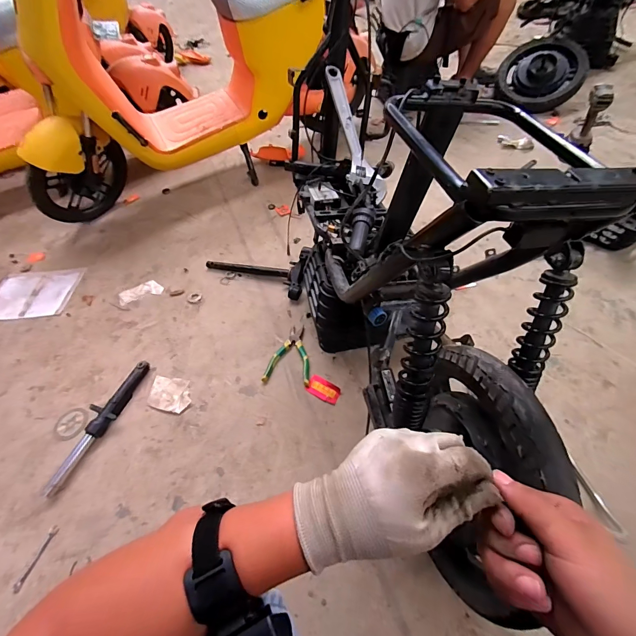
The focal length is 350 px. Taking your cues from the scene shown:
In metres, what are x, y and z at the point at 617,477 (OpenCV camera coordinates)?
(0.665, 0.354, 0.773)

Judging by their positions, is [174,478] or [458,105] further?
[174,478]

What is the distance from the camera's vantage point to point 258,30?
1.302m

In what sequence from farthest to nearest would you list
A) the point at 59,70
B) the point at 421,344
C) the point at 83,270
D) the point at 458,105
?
the point at 83,270 → the point at 59,70 → the point at 458,105 → the point at 421,344

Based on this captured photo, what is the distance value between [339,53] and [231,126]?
2.589 feet

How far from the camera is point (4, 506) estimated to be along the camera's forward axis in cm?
82.2

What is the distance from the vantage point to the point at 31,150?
4.026ft

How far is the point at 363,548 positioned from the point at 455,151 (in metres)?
2.054

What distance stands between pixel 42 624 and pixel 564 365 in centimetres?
109.1

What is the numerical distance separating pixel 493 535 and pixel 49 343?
1.353 m

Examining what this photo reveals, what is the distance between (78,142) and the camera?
4.318 feet

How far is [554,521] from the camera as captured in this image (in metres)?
0.232

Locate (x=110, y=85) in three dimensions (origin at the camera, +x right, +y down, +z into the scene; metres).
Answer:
(-0.758, -0.848, 1.273)

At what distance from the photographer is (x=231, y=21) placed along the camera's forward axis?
1.255 metres

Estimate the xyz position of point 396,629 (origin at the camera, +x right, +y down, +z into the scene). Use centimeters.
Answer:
(13.8, 55.3, 61.8)

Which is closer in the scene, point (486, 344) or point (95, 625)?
point (95, 625)

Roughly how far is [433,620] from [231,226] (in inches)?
54.14

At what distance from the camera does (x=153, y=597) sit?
256mm

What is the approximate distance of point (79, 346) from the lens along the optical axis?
112.0cm

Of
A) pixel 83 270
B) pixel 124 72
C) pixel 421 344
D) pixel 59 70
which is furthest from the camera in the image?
pixel 124 72

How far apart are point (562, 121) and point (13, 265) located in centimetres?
273.9

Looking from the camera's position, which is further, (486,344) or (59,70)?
(59,70)

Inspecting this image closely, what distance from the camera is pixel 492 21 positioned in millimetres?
1653
